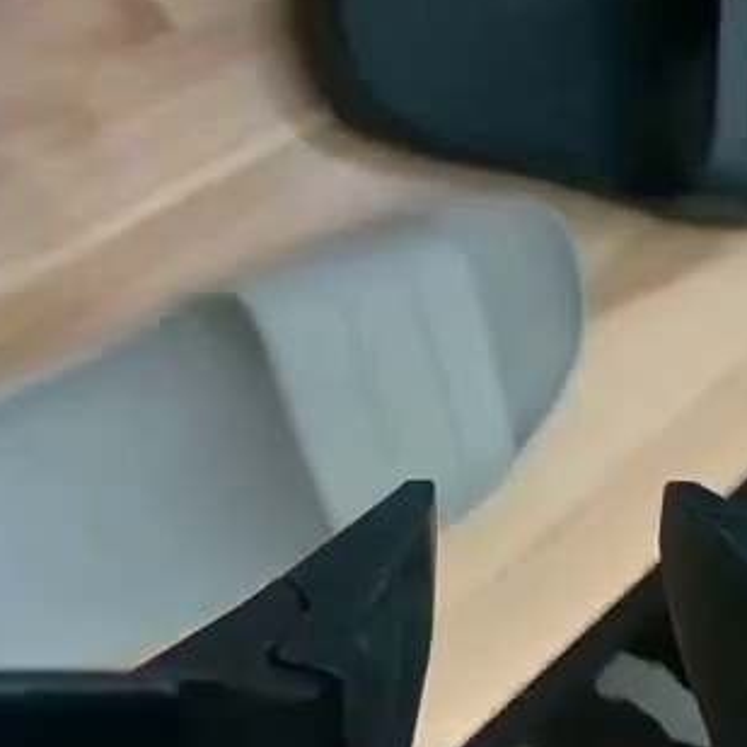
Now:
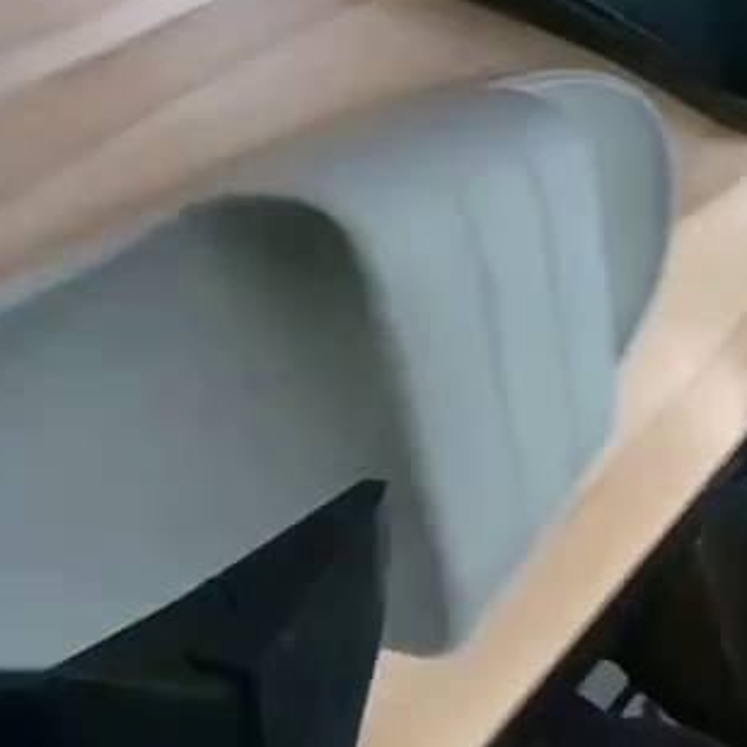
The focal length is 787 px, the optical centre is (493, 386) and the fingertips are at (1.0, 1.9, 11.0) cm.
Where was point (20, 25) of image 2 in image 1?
[106, 206]
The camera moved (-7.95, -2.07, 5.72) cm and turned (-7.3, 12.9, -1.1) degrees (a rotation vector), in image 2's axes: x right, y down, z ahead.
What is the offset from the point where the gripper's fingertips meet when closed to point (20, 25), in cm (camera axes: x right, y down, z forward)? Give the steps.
Same point in image 1: (106, 206)
Lens distortion: small
Corrected for the turn = (106, 206) rotated by (7.3, -12.9, 1.1) degrees = (-165, 47)
Parallax in x = -165 - 20 = -185 px
Pixels from centre = -165 - 493 = -658 px
Depth = (focal length · move right - pixels from centre · move ahead) / parallax = (787 · (-7.95) - (-658) · 5.72) / (-185) = (-6256.65 - (-3763.76)) / (-185) = -2492.89 / (-185) = 13.5 cm
Right of the camera = (x - centre x) · depth / focal length = (20 - 493) · 13.5 / 787 = -8.1 cm
Down from the camera = (y - centre y) · depth / focal length = (25 - 386) · 13.5 / 787 = -6.2 cm
Offset = (right, down, depth) - fingertips = (-8.1, -6.2, 13.5) - (1.0, 1.9, 11.0) = (-9.1, -8.1, 2.5) cm
Would the fingertips close on that exact spot? no
